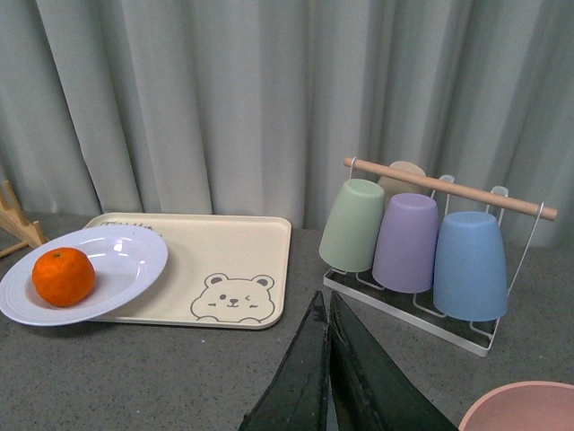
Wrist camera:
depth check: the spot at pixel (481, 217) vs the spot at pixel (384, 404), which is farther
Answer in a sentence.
Of the spot at pixel (481, 217) and the spot at pixel (384, 404), the one sitting further away is the spot at pixel (481, 217).
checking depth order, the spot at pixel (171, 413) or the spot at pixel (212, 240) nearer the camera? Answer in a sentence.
Measured from the camera, the closer of the spot at pixel (171, 413) and the spot at pixel (212, 240) is the spot at pixel (171, 413).
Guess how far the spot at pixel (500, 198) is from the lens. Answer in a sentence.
The camera sees the spot at pixel (500, 198) at a depth of 40.7 centimeters.
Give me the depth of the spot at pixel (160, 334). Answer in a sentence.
The spot at pixel (160, 334) is at a depth of 45.2 centimeters.
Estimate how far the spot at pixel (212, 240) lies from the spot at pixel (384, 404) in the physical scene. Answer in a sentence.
As the crow flies, the spot at pixel (384, 404) to the spot at pixel (212, 240) is 59.2 centimeters.
